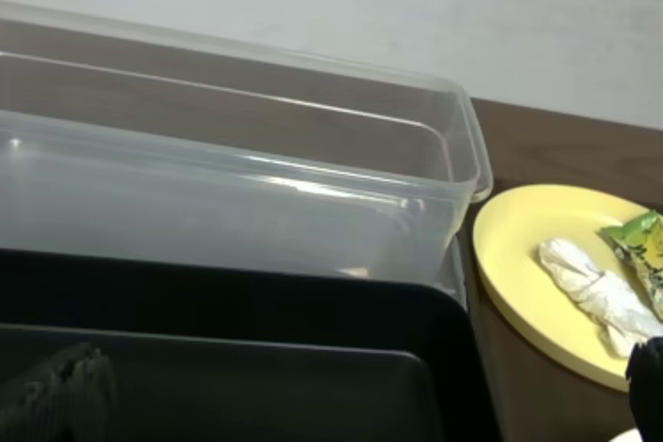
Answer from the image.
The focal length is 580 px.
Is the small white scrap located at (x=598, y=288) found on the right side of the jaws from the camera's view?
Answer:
Yes
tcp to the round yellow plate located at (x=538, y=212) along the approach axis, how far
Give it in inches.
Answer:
11.6 inches
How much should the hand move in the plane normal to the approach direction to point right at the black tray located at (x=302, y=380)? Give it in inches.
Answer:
1.2 inches left, then 5.7 inches down
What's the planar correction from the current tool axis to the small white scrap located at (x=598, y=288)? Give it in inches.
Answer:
5.4 inches right, then 5.6 inches down
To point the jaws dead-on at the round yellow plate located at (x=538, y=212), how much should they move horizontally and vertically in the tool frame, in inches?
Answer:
4.9 inches right, then 5.6 inches down
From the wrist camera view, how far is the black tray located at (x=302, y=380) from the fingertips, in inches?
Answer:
7.9 inches
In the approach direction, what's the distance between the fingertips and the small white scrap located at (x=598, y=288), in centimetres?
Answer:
20.4 centimetres
